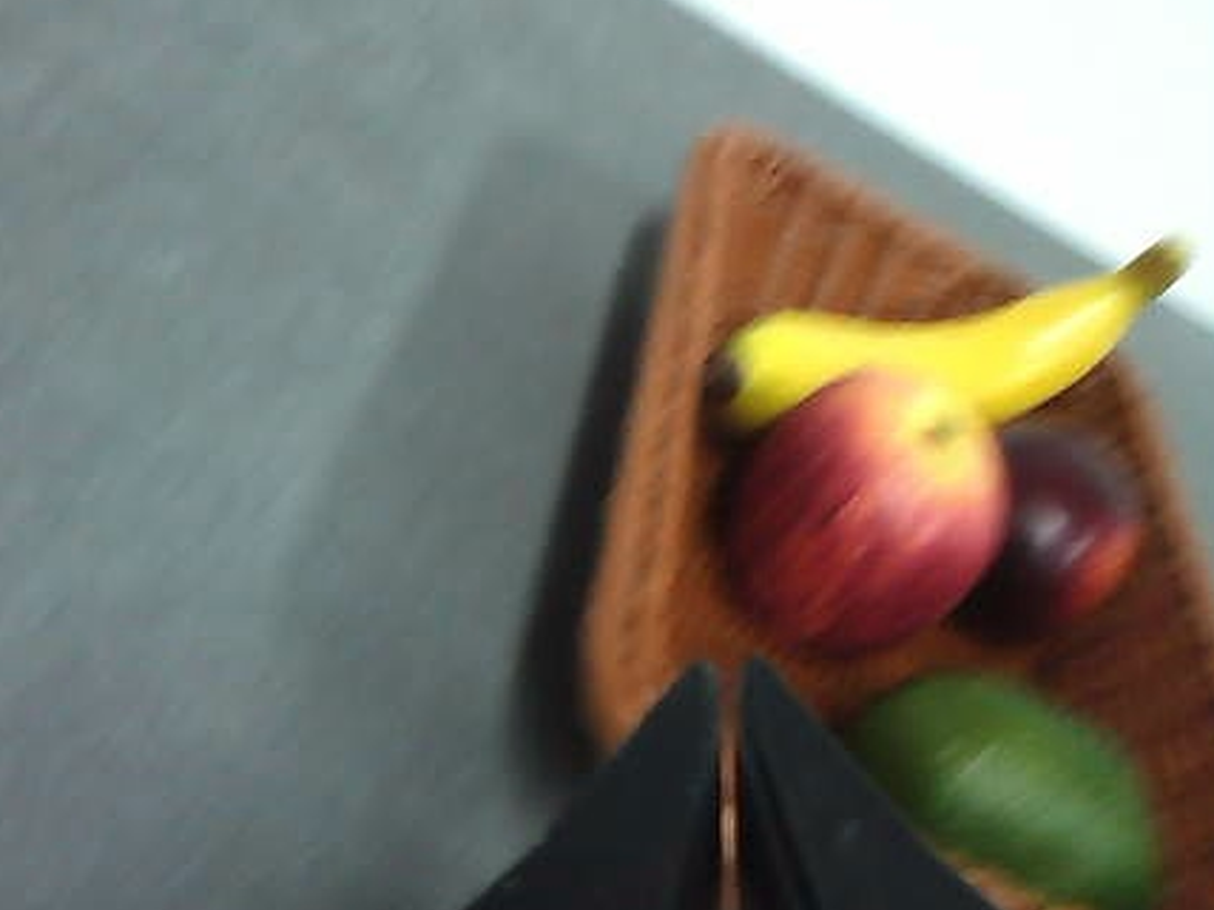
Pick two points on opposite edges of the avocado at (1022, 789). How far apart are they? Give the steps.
Actual size ≈ 7.5 cm
Edges: (871, 704), (1161, 867)
Size in pixels = √((1161 − 871)² + (867 − 704)²) = 333 px
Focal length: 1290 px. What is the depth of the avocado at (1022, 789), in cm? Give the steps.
Distance from the camera = focal length × actual size / size in pixels = 1290 × 7.5 / 333 = 29.1 cm
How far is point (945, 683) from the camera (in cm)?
30.7
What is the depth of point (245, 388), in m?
0.340
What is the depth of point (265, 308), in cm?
36.7
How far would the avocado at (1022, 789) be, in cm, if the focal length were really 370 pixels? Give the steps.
Distance from the camera = focal length × actual size / size in pixels = 370 × 7.5 / 333 = 8.3 cm
